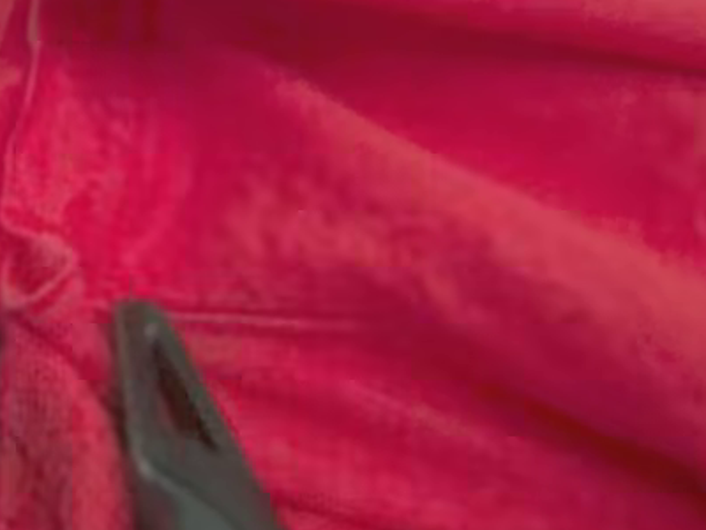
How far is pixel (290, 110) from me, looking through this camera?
120 millimeters
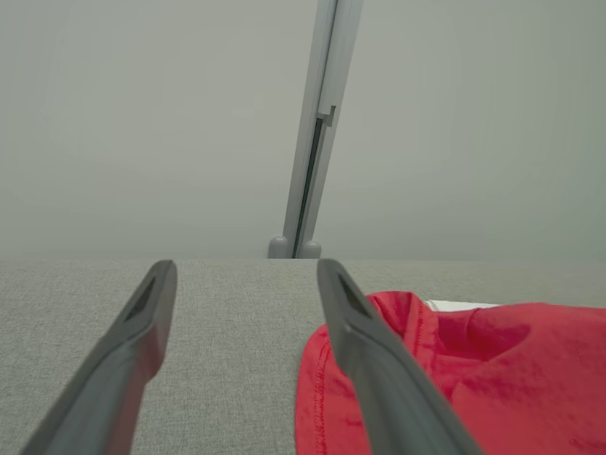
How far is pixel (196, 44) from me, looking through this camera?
554 millimeters
